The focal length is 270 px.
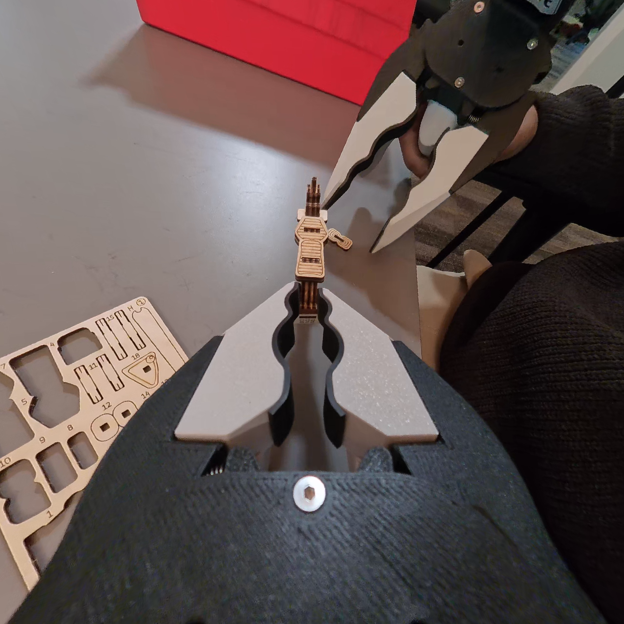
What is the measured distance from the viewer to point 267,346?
9.1 cm

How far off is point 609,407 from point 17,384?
0.316 meters

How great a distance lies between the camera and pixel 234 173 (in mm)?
230

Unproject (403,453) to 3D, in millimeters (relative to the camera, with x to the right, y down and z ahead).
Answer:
(21, 33, 61)

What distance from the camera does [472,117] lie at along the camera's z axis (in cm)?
18.1

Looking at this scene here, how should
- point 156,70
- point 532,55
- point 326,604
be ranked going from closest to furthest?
point 326,604 → point 532,55 → point 156,70

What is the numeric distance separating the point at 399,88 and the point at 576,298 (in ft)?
0.674

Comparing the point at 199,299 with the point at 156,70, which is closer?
the point at 199,299

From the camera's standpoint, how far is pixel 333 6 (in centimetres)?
25.7

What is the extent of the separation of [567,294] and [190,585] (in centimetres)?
28.5

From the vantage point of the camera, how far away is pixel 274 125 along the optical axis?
27.4 centimetres

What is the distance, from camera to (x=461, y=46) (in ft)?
0.554

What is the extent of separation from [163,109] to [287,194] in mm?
140

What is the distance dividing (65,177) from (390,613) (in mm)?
275

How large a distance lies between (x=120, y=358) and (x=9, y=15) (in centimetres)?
35.8

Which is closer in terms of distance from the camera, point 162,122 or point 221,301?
point 221,301

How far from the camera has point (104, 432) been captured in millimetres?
129

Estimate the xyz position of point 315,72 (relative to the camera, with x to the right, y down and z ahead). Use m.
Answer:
(0.003, -0.277, 0.309)

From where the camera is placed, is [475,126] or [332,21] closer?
[475,126]

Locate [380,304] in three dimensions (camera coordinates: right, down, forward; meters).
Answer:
(0.053, -0.006, 0.208)

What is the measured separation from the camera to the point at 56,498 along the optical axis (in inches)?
4.51

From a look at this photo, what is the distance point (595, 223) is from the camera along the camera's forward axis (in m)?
0.292

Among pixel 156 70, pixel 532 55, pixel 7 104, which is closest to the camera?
pixel 532 55
